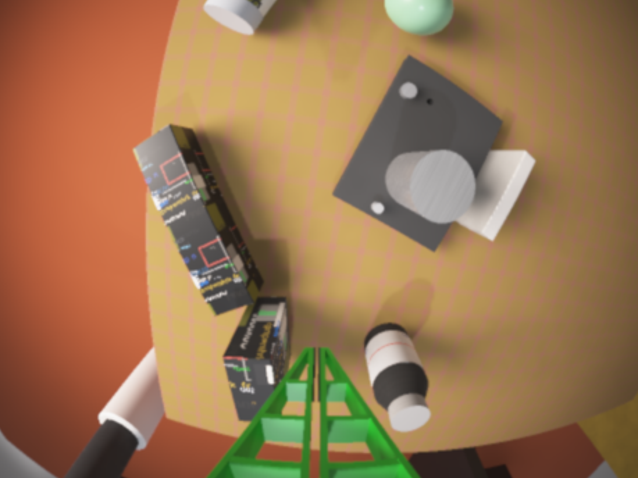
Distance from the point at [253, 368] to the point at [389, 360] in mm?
111 mm.
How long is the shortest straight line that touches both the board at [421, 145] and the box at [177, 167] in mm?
87 mm.
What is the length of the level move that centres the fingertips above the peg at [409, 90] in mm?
141 mm.
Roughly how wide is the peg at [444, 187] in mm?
43 mm.
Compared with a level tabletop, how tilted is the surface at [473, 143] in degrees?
0 deg.
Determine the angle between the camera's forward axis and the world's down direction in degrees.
15 deg.
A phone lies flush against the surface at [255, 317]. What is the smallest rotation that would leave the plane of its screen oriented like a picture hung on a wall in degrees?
0 deg.
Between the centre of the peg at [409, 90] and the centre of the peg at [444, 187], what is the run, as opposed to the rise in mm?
71 mm.
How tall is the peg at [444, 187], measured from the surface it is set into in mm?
65 mm.
